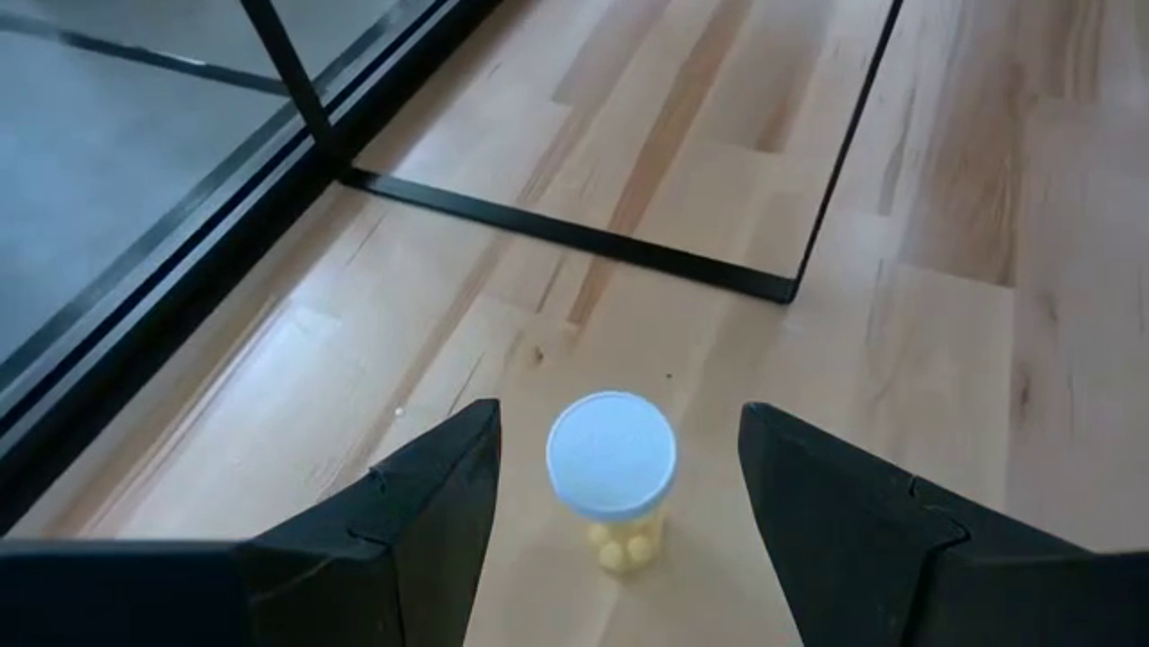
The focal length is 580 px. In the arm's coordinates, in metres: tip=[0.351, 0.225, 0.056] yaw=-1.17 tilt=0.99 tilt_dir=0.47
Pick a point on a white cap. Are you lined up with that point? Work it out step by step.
White cap: at (613, 452)
Going straight down, the gripper lands at: (633, 447)
Gap right in the image ≈ -0.004 m
Gap up in the image ≈ -0.002 m
Image right, in the arm's axes = (cos(yaw), sin(yaw)) = (cos(-1.17), sin(-1.17)) = (0.390, -0.921)
Image up, in the arm's axes = (-sin(yaw), cos(yaw)) = (0.921, 0.390)
Move = gap right * image right + gap up * image up = -0.004 * (0.390, -0.921) + (-0.002) * (0.921, 0.390) = (-0.003, 0.003) m
Target = tip + move = (0.351, 0.225) + (-0.003, 0.003) = (0.348, 0.228) m
Distance to move = sqrt((-0.003)^2 + 0.003^2) = 0.004 m
Lined up (within 0.02 m)? 0.004 < 0.02, so yes
